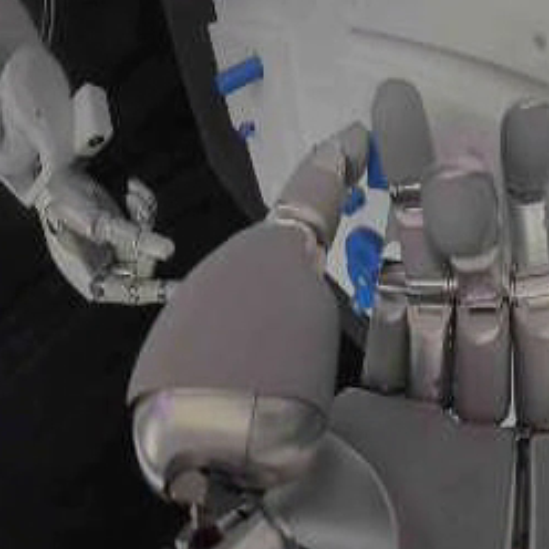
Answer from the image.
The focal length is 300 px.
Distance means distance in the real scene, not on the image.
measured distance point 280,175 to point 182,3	0.276 meters
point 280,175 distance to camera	0.283 meters
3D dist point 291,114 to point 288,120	0.005 meters
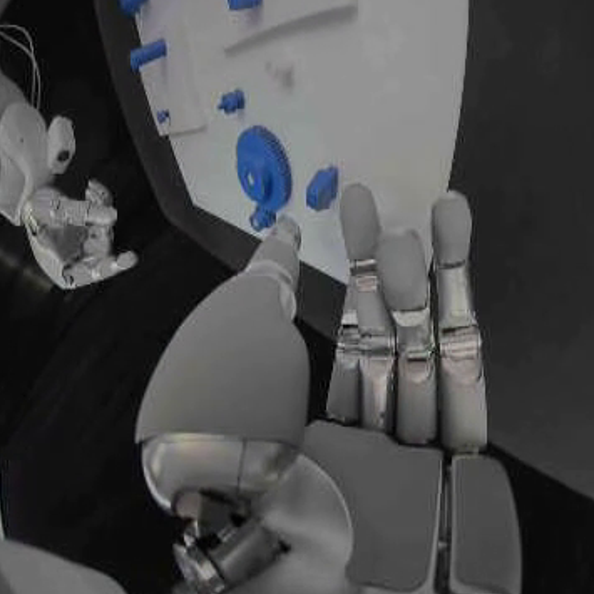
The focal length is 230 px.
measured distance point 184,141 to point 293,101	0.196 meters
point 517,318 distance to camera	0.098 meters
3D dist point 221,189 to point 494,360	0.308 meters
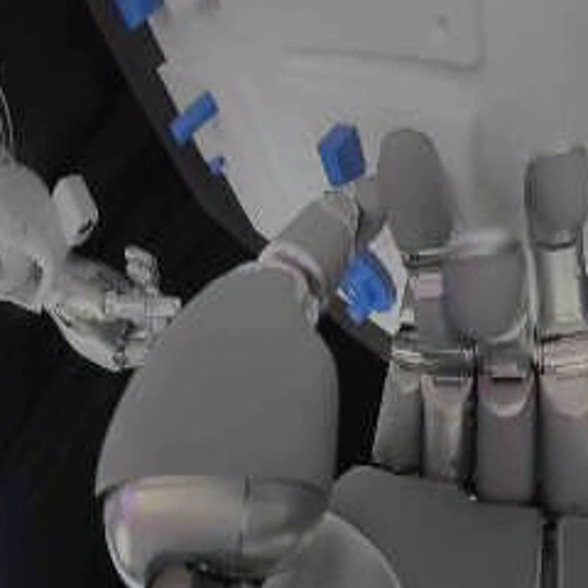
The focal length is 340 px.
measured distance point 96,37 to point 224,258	0.644 meters
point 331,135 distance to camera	0.146 meters
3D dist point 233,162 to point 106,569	0.906 meters
